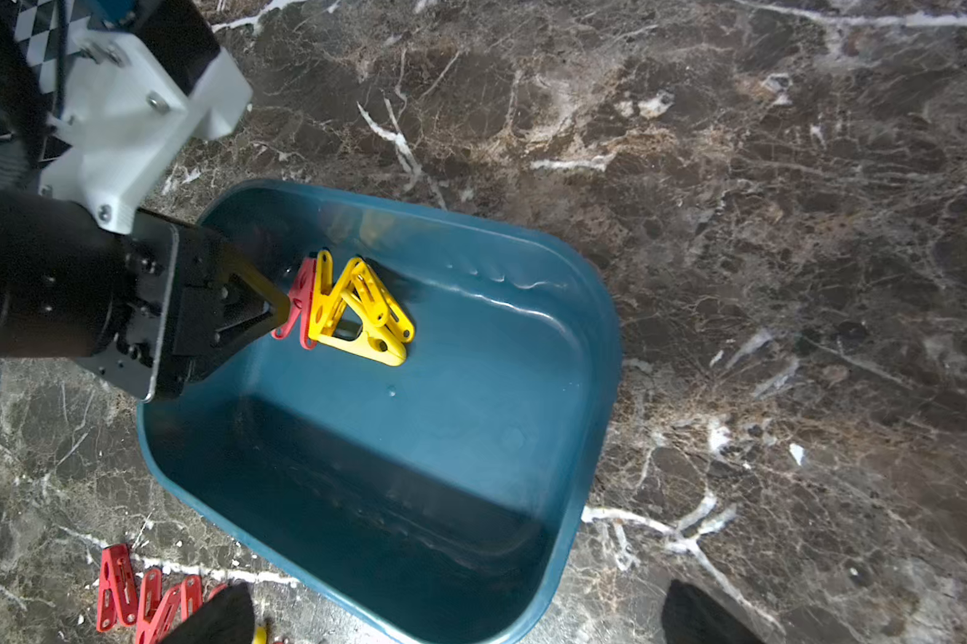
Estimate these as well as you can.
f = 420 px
the red clothespin near (117, 580) approach depth from fingertips (m)	0.14
sideways move to the red clothespin near (117, 580) (m; count right as positive)	-0.25
